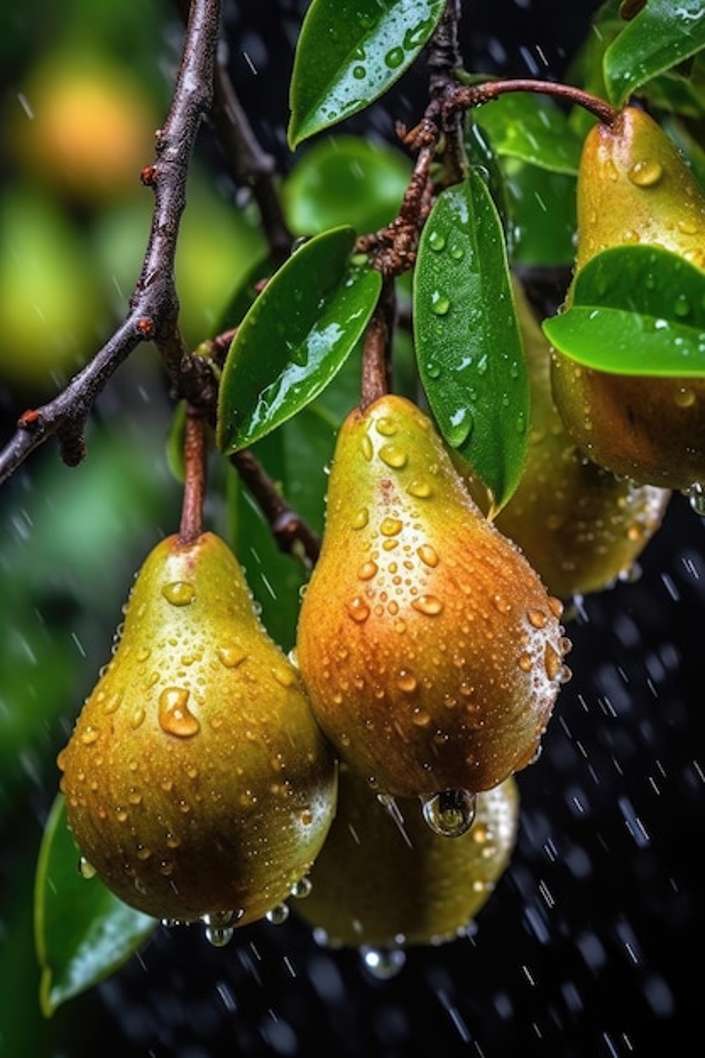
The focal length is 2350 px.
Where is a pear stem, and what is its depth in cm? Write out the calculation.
Location: (193, 477)
Endpoints: (191, 543), (195, 408)
Size in the image = √((195 − 191)² + (543 − 408)²) = 135 px
Real size ≈ 3.3 cm
Depth = focal length × real size / size in the image = 2350 × 3.3 / 135 = 57.4 cm
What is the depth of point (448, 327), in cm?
54.8
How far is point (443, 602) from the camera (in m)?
0.521
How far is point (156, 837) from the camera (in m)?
0.531
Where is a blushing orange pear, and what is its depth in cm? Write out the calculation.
Location: (421, 617)
Endpoints: (374, 404), (462, 790)
Size in the image = √((462 − 374)² + (790 − 404)²) = 396 px
Real size ≈ 8.9 cm
Depth = focal length × real size / size in the image = 2350 × 8.9 / 396 = 52.8 cm
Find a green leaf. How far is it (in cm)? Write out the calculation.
Location: (472, 335)
Endpoints: (452, 186), (496, 511)
Size in the image = √((496 − 452)² + (511 − 186)²) = 328 px
Real size ≈ 7.6 cm
Depth = focal length × real size / size in the image = 2350 × 7.6 / 328 = 54.5 cm
